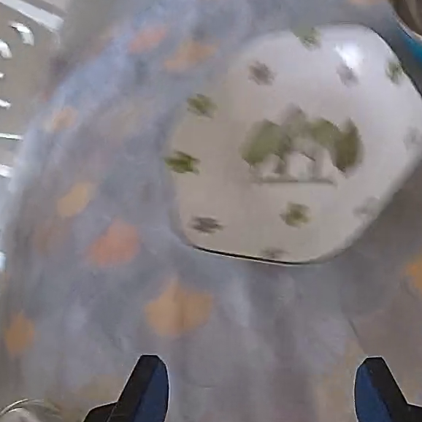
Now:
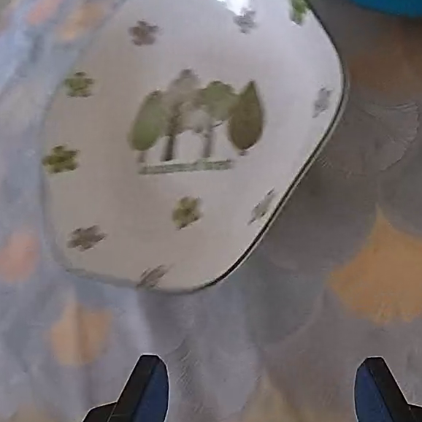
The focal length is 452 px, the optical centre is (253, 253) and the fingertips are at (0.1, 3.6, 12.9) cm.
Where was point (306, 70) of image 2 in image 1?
[398, 116]
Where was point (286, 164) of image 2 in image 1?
[382, 184]
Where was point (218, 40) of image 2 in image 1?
[324, 87]
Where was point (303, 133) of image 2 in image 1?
[396, 162]
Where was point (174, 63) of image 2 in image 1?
[285, 100]
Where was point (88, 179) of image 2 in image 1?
[207, 181]
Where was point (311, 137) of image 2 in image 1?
[402, 166]
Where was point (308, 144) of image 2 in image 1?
[400, 171]
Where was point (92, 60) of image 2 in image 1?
[214, 88]
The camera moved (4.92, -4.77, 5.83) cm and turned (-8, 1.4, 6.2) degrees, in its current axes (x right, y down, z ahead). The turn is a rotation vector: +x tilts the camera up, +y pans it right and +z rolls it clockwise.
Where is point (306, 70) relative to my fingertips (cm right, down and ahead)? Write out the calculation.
Same point in image 1: (398, 116)
Lens distortion: too large to triangulate
Depth: about 19.7 cm
Right of the camera: about 2.4 cm
Down from the camera: about -8.5 cm
Offset = (right, down, depth) - fingertips = (2.4, -8.5, 19.7) - (0.1, 3.6, 12.9) = (2.3, -12.1, 6.8) cm
Between the fingers? no
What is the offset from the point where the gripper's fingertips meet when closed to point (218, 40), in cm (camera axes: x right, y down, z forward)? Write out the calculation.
Same point in image 1: (324, 87)
Lens distortion: too large to triangulate
Depth: about 23.9 cm
Right of the camera: about -2.0 cm
Down from the camera: about -12.3 cm
Offset = (right, down, depth) - fingertips = (-2.0, -12.3, 23.9) - (0.1, 3.6, 12.9) = (-2.1, -15.9, 11.0) cm
Between the fingers? no
